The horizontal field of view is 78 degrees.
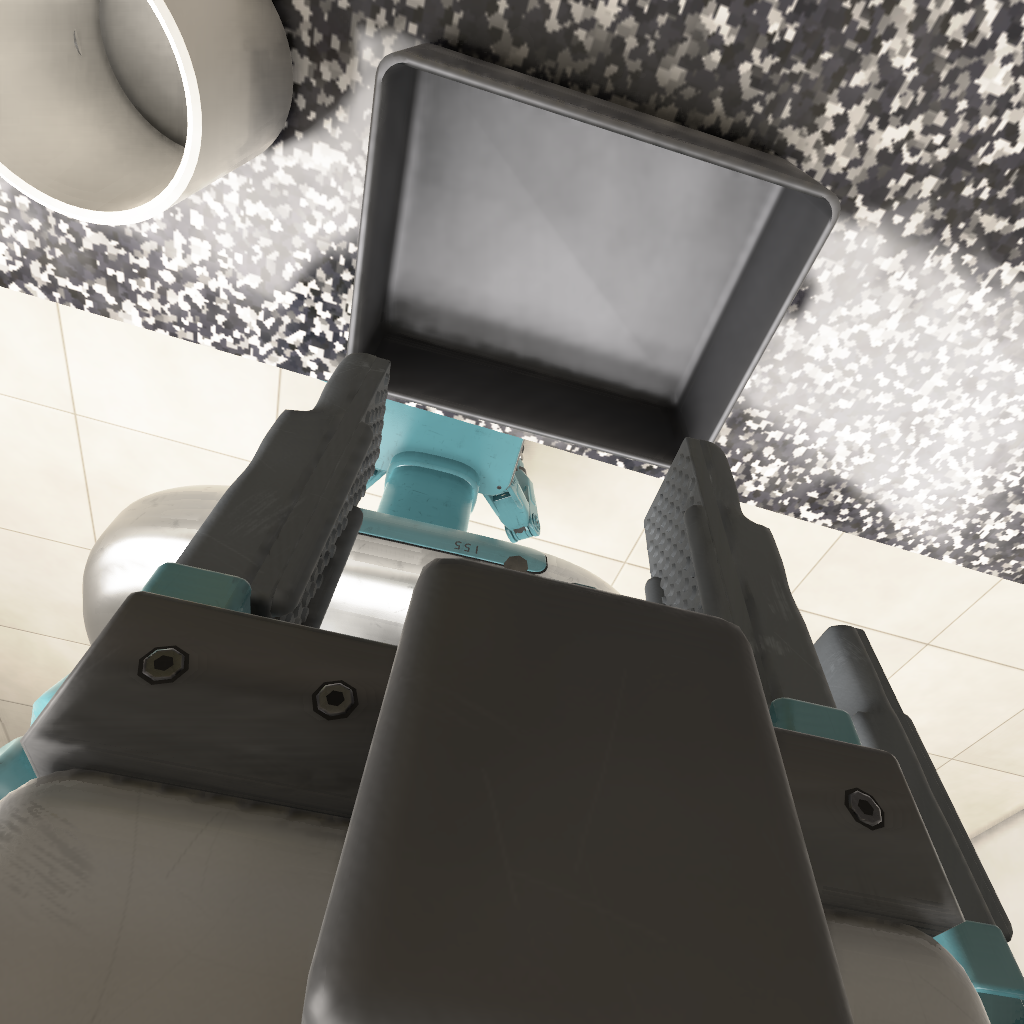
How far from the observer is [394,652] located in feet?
0.240

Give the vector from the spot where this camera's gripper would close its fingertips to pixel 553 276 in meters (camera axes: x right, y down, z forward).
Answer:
(0.015, -0.091, 0.132)

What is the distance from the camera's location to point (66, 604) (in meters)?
1.876

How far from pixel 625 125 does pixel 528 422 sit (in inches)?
4.60

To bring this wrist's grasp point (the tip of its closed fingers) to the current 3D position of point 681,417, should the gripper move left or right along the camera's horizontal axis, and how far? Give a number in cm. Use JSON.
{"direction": "right", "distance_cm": 8.0}

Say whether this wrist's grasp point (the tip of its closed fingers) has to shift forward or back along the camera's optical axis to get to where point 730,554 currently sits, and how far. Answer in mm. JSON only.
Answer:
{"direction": "back", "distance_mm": 37}

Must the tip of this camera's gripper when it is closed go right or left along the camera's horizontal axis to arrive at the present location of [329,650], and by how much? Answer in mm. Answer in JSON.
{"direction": "left", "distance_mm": 24}

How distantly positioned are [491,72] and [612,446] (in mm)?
147

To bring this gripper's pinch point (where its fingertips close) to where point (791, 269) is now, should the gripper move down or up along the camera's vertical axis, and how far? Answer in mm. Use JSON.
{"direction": "up", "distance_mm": 74}

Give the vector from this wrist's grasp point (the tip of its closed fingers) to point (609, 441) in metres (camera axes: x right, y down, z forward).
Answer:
(0.040, -0.015, 0.127)

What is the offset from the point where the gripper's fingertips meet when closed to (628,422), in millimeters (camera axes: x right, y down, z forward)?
(52, -26, 145)

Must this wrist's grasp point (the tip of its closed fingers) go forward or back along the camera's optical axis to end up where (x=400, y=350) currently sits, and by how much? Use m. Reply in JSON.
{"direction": "forward", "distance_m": 0.140}

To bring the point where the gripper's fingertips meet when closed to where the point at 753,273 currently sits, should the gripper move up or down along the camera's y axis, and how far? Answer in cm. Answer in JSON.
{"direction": "up", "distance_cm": 8.5}

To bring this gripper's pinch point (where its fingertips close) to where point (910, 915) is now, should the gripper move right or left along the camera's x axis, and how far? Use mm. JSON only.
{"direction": "right", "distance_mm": 37}

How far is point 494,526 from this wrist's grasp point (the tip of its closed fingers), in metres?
1.429

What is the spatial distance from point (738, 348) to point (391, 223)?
0.157m

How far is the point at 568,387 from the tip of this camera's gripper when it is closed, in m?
0.165

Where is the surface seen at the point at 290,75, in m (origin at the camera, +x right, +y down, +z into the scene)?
(-0.085, -0.168, 0.244)

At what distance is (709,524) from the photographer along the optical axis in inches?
4.97

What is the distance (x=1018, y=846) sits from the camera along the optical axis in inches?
88.20
